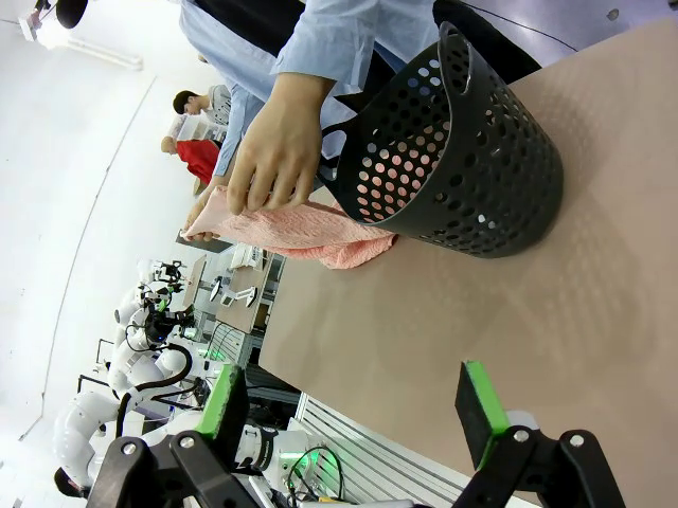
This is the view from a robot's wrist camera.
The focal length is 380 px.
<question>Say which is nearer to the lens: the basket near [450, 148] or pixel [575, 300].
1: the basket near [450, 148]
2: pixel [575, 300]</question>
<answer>1</answer>
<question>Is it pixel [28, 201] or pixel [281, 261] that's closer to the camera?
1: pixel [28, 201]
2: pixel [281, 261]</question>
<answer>2</answer>
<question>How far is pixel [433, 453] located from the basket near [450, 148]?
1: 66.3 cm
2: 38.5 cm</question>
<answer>2</answer>
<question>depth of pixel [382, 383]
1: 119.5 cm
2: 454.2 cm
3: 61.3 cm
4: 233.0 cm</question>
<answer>3</answer>
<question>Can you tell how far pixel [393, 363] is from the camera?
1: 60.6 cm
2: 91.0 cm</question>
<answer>1</answer>
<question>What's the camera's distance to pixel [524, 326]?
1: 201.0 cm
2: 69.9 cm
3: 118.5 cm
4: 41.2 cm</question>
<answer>4</answer>
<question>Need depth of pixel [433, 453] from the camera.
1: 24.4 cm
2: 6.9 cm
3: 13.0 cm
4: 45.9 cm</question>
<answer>4</answer>
